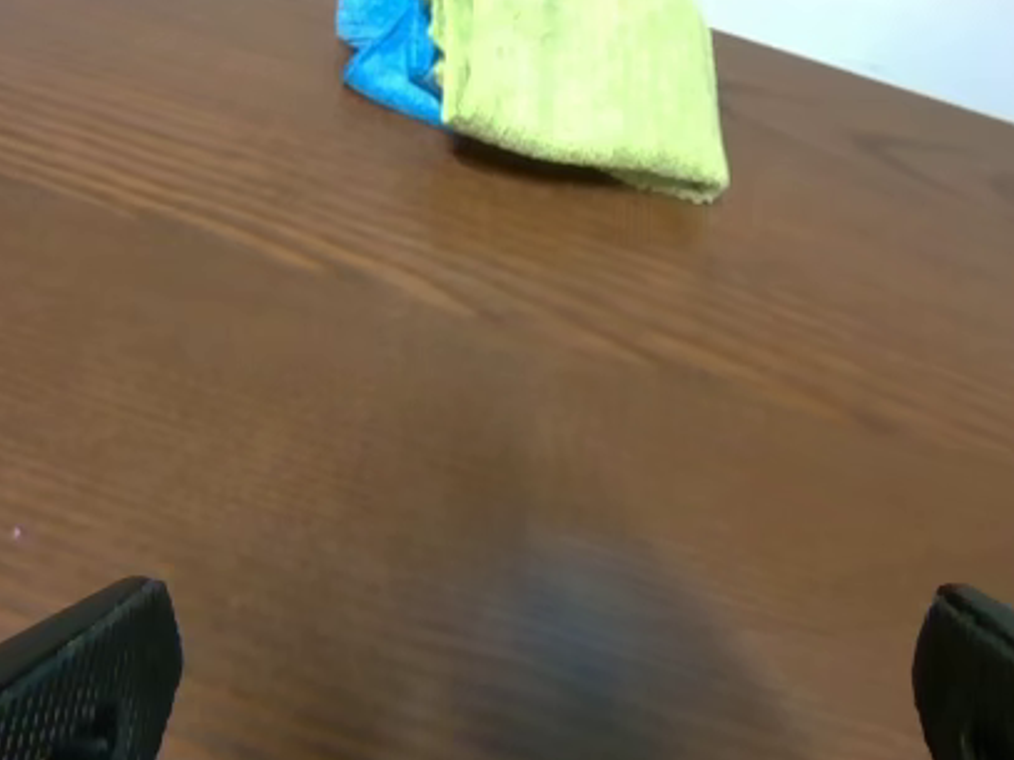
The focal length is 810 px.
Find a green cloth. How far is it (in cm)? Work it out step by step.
Pixel: (569, 36)
Endpoints: (431, 19), (716, 99)
Apparent size = sqrt((716 - 431)^2 + (99 - 19)^2) = 296 px
True size: about 14.6 cm
Distance = focal length * true size / apparent size = 810 * 14.6 / 296 = 40.0 cm
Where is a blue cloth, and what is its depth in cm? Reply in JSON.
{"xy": [379, 21], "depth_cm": 42.4}
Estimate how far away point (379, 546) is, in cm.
24.8
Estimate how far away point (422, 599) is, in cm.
24.0
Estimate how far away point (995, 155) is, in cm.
54.6
